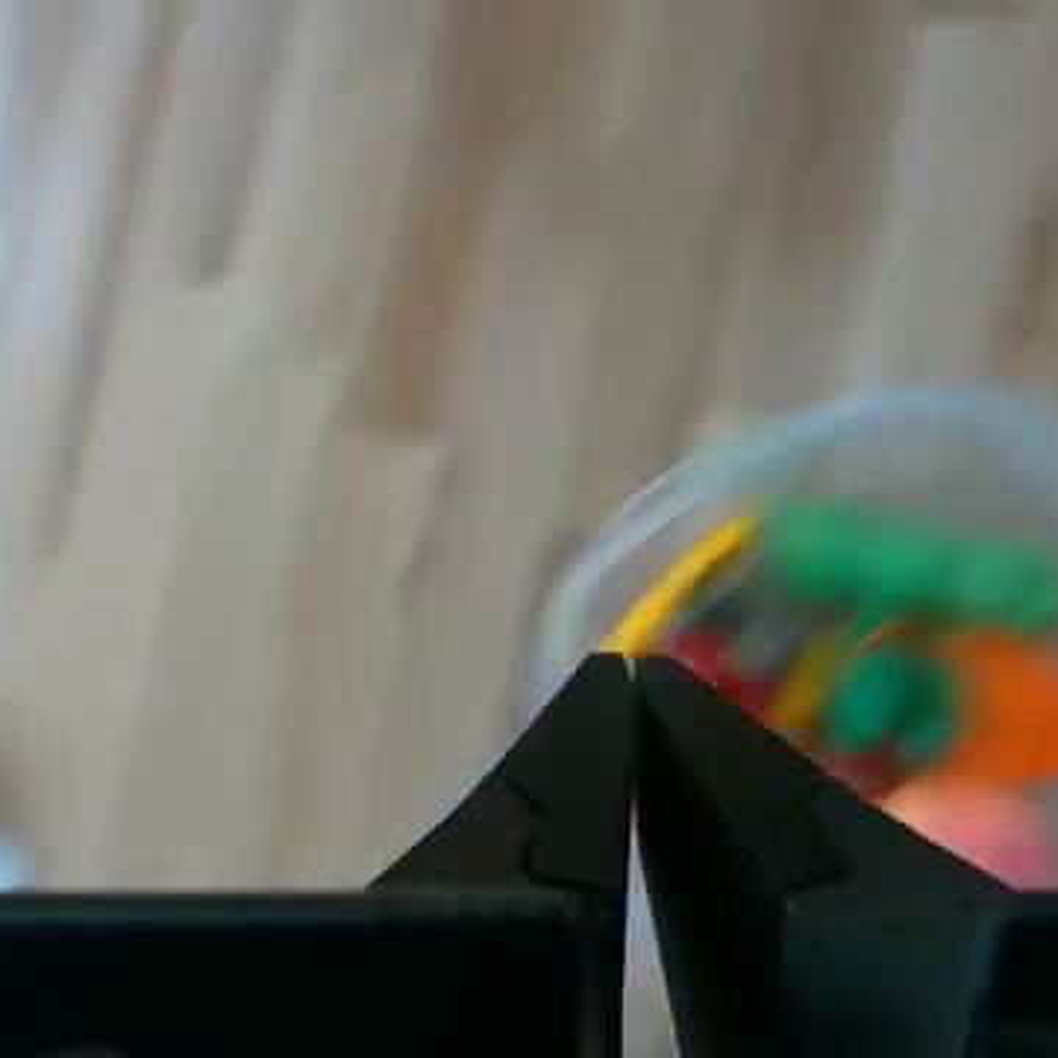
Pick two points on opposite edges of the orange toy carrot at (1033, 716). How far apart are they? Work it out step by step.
Real span ≈ 4.0 cm
Endpoints: (1032, 643), (1035, 784)
Apparent span = √((1035 - 1032)² + (784 - 643)²) = 141 px
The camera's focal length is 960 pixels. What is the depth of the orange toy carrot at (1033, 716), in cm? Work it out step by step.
Depth = focal length · real span / apparent span = 960 · 4.0 / 141 = 27.2 cm
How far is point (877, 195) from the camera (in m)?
0.305
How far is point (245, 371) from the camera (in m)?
0.338
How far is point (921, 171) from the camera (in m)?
0.304
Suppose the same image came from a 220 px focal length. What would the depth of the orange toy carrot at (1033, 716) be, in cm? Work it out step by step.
Depth = focal length · real span / apparent span = 220 · 4.0 / 141 = 6.2 cm
